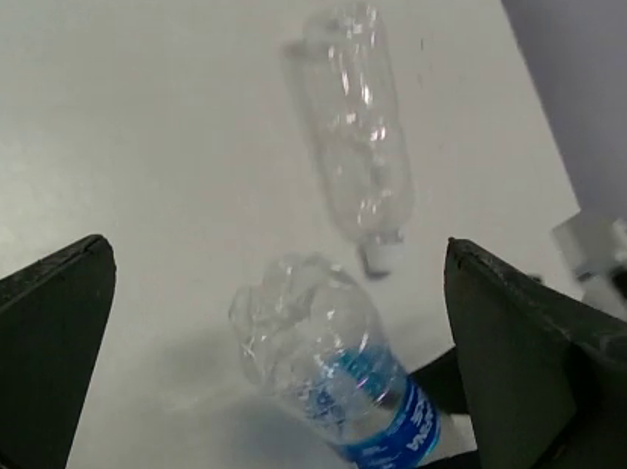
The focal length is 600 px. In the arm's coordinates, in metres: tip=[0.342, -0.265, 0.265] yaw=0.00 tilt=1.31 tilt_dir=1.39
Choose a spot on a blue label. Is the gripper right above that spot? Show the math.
Blue label: at (397, 450)
Going straight down, the gripper lands at: (46, 340)
Gap right in the image: about 0.144 m
Gap up in the image: about -0.055 m
Image right, in the arm's axes = (cos(yaw), sin(yaw)) = (cos(0.00), sin(0.00)) = (1.000, 0.000)
Image up, in the arm's axes = (-sin(yaw), cos(yaw)) = (0.000, 1.000)
Move = gap right * image right + gap up * image up = 0.144 * (1.000, 0.000) + (-0.055) * (0.000, 1.000) = (0.144, -0.055) m
New position = tip + move = (0.342, -0.265) + (0.144, -0.055) = (0.486, -0.320) m
Length of the move = sqrt(0.144^2 + (-0.055)^2) = 0.154 m
Lined up (within 0.02 m)? 0.154 >= 0.02, so no
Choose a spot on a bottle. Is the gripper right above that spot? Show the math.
Bottle: at (347, 73)
Going straight down, the gripper lands at: (46, 340)
Gap right in the image: about 0.189 m
Gap up in the image: about 0.220 m
Image right, in the arm's axes = (cos(yaw), sin(yaw)) = (cos(0.00), sin(0.00)) = (1.000, 0.000)
Image up, in the arm's axes = (-sin(yaw), cos(yaw)) = (0.000, 1.000)
Move = gap right * image right + gap up * image up = 0.189 * (1.000, 0.000) + 0.220 * (0.000, 1.000) = (0.189, 0.220) m
New position = tip + move = (0.342, -0.265) + (0.189, 0.220) = (0.531, -0.045) m
Length of the move = sqrt(0.189^2 + 0.220^2) = 0.290 m
Lined up (within 0.02 m)? 0.290 >= 0.02, so no
